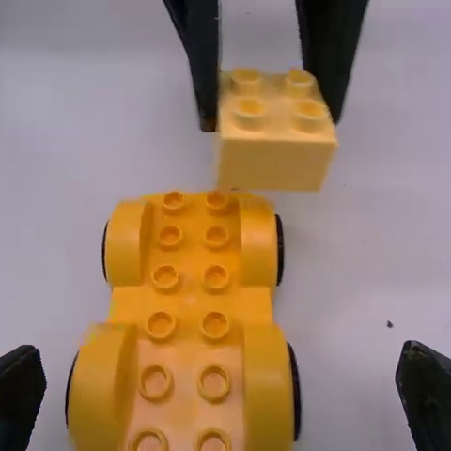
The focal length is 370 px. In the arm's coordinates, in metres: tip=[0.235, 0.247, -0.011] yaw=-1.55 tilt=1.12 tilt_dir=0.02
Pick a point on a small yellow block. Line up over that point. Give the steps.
Small yellow block: pixel (278, 143)
Spot straight below the gripper: (219, 372)
Error right in the image ≈ 0.017 m
Error up in the image ≈ 0.045 m
Image right, in the arm's axes = (cos(yaw), sin(yaw)) = (cos(-1.55), sin(-1.55)) = (0.021, -1.000)
Image up, in the arm's axes = (-sin(yaw), cos(yaw)) = (1.000, 0.021)
Move = error right × image right + error up × image up = 0.017 × (0.021, -1.000) + 0.045 × (1.000, 0.021) = (0.045, -0.016) m
New position = tip + move = (0.235, 0.247) + (0.045, -0.016) = (0.280, 0.231) m
Distance to move = √(0.045² + (-0.016)²) = 0.048 m
Lined up already (within 0.02 m)? 0.048 ≥ 0.02, so no
